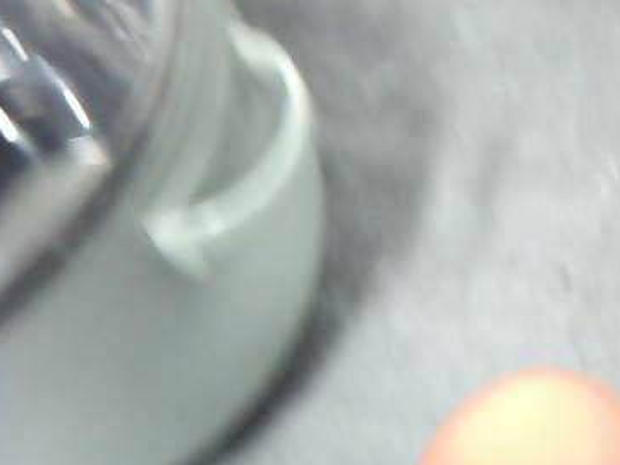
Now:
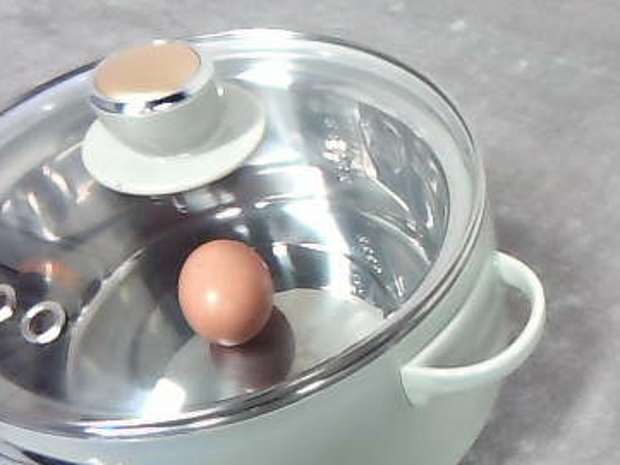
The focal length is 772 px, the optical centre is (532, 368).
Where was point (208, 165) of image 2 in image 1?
out of view
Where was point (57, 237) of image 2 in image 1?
out of view
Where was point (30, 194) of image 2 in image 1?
out of view
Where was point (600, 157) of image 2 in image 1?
out of view
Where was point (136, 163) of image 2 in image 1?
out of view
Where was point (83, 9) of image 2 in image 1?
out of view
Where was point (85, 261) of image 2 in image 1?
out of view
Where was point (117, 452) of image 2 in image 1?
out of view
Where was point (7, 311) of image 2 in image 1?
out of view
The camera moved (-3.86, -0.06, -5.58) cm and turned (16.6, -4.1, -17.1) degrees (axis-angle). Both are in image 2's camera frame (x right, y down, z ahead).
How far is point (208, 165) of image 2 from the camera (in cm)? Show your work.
In image 1: out of view, so can't triangulate
Depth by eye ≈ 29.6 cm
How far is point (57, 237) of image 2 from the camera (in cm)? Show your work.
In image 1: out of view, so can't triangulate
Depth by eye ≈ 37.5 cm
